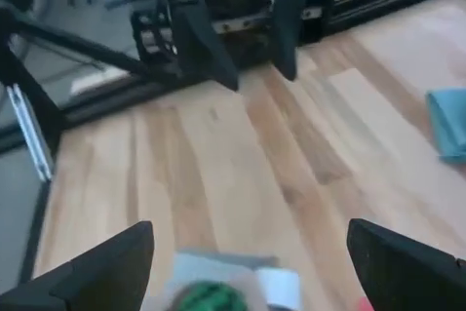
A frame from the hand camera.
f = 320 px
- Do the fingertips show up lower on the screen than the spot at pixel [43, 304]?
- no
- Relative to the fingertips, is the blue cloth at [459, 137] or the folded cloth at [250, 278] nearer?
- the folded cloth
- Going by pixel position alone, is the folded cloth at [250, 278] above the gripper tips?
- no
